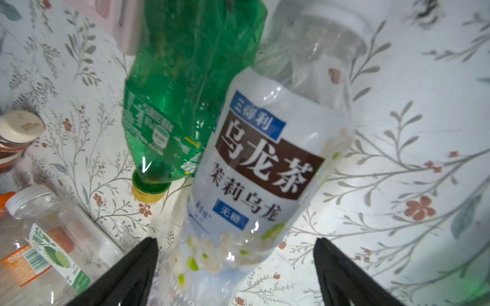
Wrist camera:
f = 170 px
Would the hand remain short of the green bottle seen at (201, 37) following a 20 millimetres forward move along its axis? Yes.
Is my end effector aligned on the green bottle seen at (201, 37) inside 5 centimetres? No.
